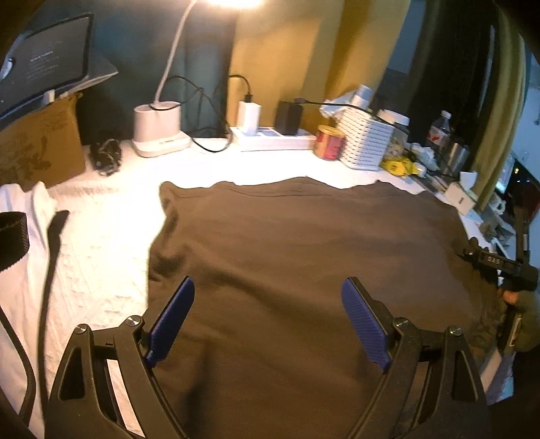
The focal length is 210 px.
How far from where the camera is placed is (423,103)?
0.678m

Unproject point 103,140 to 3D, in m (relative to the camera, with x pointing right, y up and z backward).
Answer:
(-0.324, 0.162, -0.286)

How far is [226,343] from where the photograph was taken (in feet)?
0.410

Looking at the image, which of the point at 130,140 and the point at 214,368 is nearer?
the point at 214,368

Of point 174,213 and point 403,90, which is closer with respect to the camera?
point 174,213

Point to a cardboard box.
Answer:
(37,145)

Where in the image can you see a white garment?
(20, 270)

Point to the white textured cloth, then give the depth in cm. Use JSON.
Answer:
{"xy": [111, 243], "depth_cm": 16.2}

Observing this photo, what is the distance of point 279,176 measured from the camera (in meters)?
0.315

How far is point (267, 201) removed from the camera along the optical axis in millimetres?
251

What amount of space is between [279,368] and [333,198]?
22.6cm

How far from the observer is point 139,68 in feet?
0.755

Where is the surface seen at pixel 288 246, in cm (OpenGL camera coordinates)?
(2.0, -2.3, -20.7)

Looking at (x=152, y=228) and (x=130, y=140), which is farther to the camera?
(x=130, y=140)

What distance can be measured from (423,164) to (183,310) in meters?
0.611

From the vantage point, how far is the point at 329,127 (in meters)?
0.399

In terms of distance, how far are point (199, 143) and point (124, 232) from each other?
0.797 feet

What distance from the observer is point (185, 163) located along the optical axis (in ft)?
0.970

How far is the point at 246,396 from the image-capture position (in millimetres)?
98

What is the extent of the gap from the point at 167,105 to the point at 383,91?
32.39 inches

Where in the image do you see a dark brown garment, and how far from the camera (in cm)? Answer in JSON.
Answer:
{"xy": [304, 257], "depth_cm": 20.1}
